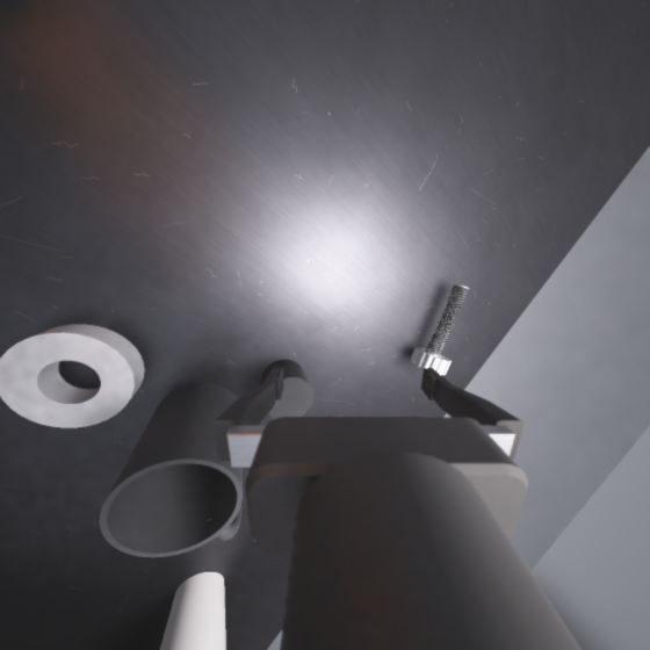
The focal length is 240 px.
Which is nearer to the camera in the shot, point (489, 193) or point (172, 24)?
point (172, 24)

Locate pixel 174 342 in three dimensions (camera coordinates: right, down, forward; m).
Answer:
(-0.118, 0.014, 0.185)

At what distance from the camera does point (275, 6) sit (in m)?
0.149

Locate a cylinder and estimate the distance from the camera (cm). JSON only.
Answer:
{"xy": [293, 391], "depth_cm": 18.9}

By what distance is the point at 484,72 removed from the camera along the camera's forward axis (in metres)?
0.202

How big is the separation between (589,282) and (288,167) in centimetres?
230.7

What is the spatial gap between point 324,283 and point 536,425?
8.396 feet

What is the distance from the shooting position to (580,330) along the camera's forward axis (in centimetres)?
172.3

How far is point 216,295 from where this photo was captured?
0.185 m

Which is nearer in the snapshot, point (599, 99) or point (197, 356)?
point (197, 356)

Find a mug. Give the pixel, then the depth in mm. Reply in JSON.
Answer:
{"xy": [177, 491], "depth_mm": 175}

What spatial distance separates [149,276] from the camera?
168mm

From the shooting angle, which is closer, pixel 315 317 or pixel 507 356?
pixel 315 317

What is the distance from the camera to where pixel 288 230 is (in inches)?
7.41

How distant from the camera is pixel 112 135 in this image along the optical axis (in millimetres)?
142

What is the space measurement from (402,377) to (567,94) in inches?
12.99

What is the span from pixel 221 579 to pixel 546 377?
90.98 inches

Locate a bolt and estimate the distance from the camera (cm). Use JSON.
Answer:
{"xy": [441, 334], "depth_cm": 24.0}

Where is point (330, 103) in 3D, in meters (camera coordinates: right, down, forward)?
(0.004, -0.162, 0.173)

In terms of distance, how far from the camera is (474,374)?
31.0cm
